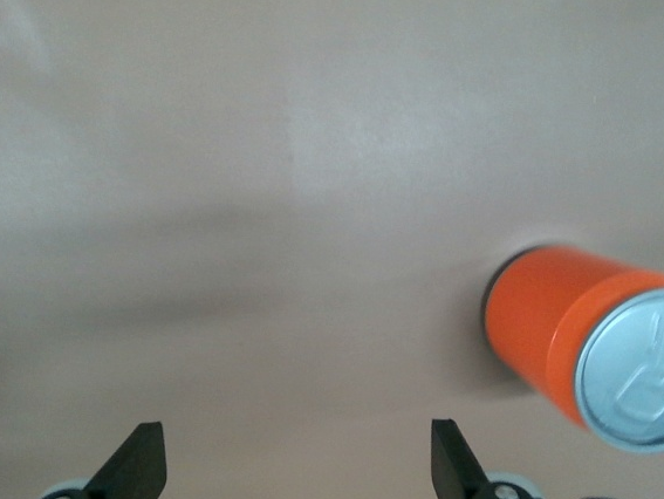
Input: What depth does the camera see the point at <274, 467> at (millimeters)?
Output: 647 millimetres
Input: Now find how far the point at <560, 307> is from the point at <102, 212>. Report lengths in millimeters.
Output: 545 millimetres
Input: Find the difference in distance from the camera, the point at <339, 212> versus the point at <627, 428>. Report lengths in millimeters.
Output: 150 millimetres
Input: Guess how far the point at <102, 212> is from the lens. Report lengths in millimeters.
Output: 568 millimetres
